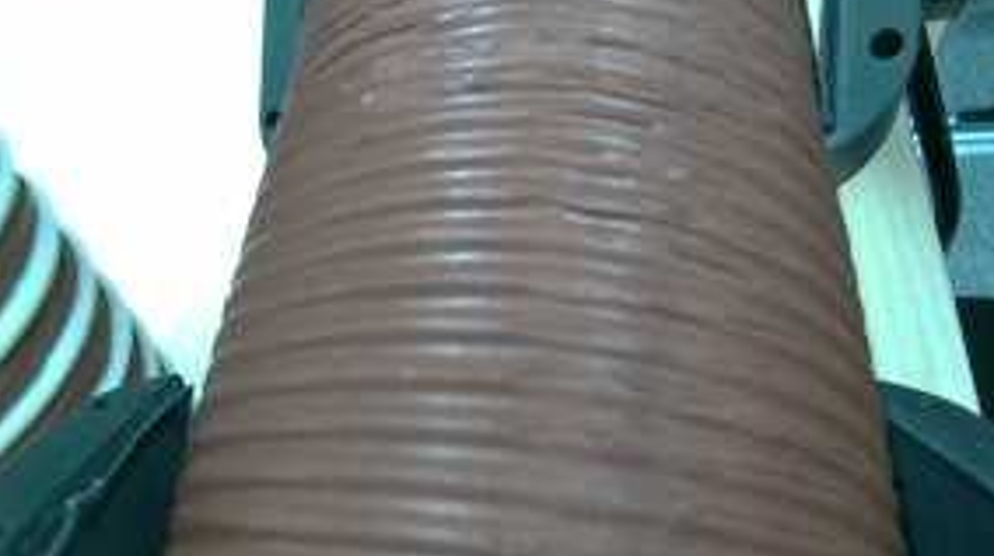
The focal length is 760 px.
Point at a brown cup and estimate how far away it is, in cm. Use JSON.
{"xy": [547, 379], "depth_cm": 5.6}
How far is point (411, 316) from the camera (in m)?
0.060
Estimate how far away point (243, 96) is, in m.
0.333
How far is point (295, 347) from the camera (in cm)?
6.5
